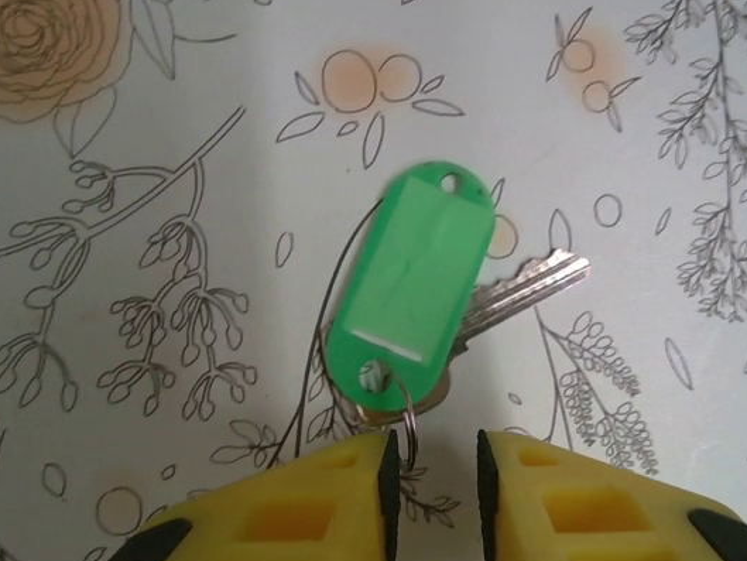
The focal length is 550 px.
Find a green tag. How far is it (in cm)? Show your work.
Location: (403, 286)
Opposite edges: (364, 410), (456, 165)
Apparent size = √((456 - 364)² + (410 - 165)²) = 262 px
Real size ≈ 5.0 cm
Depth = focal length × real size / apparent size = 550 × 5.0 / 262 = 10.5 cm
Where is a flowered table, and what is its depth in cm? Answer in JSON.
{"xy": [143, 0], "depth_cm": 10.9}
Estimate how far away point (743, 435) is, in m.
0.108
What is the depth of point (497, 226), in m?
0.109
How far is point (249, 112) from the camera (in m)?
0.109
